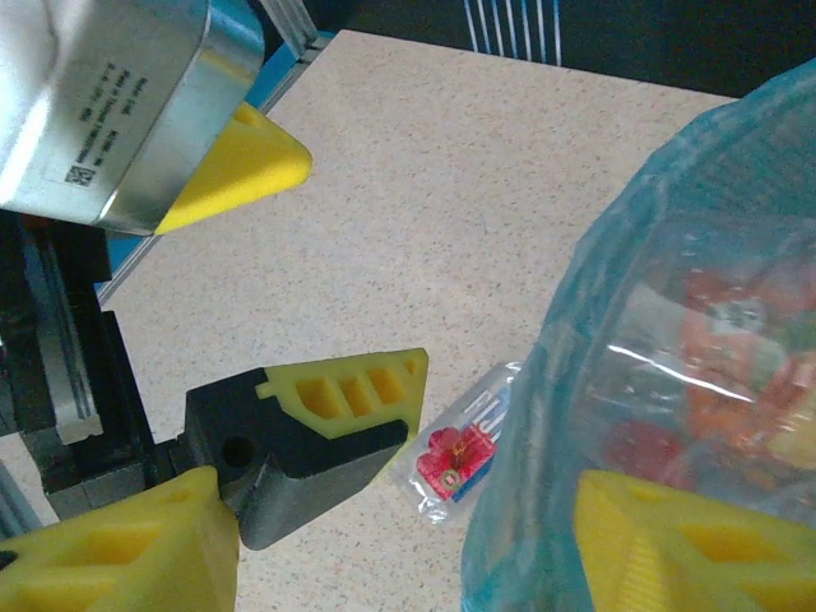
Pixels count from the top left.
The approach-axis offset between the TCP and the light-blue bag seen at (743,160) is 7 cm.
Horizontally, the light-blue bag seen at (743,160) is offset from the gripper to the right.
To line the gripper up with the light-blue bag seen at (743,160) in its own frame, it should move 9 cm to the right and 5 cm up.
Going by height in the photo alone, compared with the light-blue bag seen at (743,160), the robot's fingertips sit lower.
